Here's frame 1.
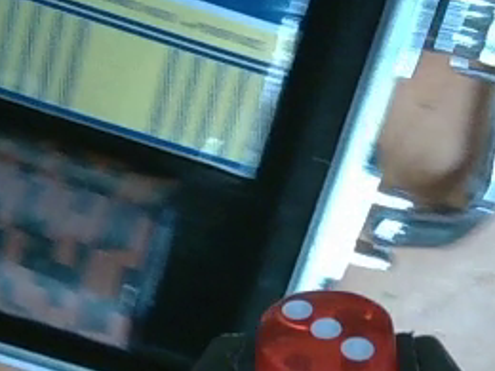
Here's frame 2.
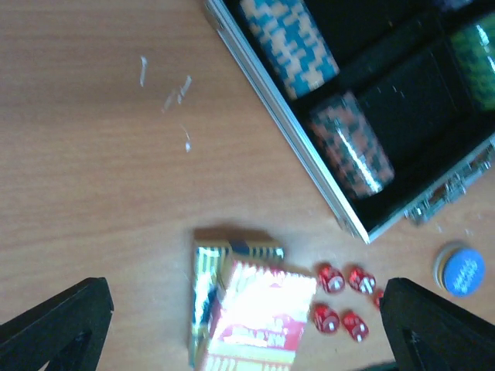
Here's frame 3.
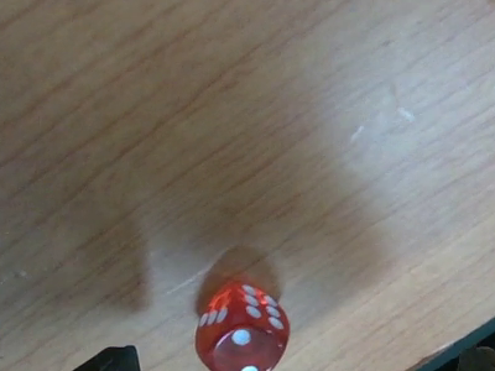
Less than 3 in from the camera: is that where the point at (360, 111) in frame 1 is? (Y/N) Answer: N
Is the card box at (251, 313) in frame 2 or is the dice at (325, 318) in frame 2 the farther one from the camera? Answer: Checking the card box at (251, 313) in frame 2 against the dice at (325, 318) in frame 2, the farther from the camera turns out to be the dice.
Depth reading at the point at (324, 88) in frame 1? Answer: The camera is separated from the point at (324, 88) in frame 1 by 6.0 in.
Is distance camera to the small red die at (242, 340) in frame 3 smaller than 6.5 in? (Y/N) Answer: Y
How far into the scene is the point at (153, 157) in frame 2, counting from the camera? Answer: The point at (153, 157) in frame 2 is at a depth of 8.5 in.
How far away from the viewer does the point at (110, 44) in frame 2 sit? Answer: The estimated depth of the point at (110, 44) in frame 2 from the camera is 7.9 in.
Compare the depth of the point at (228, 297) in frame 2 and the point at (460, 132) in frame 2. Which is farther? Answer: Of the pair the point at (228, 297) in frame 2 and the point at (460, 132) in frame 2, the one farther out is the point at (460, 132) in frame 2.
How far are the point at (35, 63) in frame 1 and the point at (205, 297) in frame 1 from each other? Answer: The 3D distance between the point at (35, 63) in frame 1 and the point at (205, 297) in frame 1 comes to 2.5 in.
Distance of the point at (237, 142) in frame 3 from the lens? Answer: Measured from the camera, the point at (237, 142) in frame 3 is 4.0 in away.
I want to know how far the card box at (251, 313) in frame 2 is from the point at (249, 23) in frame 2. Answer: The direct distance between the card box at (251, 313) in frame 2 and the point at (249, 23) in frame 2 works out to 7.5 in.
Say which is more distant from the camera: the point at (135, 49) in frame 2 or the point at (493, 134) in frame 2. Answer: When the point at (135, 49) in frame 2 and the point at (493, 134) in frame 2 are compared by camera distance, the farther is the point at (493, 134) in frame 2.
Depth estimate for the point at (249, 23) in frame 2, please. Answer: The estimated depth of the point at (249, 23) in frame 2 from the camera is 7.5 in.
